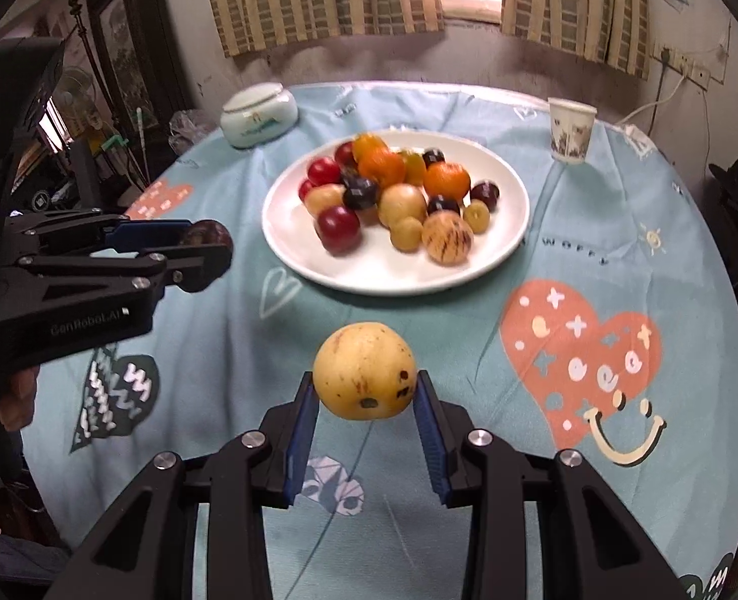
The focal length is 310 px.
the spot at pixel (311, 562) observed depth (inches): 5.5
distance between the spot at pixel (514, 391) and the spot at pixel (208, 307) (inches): 10.5
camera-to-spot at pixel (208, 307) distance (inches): 10.4
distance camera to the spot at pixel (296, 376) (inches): 8.5
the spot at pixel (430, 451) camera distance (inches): 3.4
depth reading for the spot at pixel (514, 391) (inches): 7.4
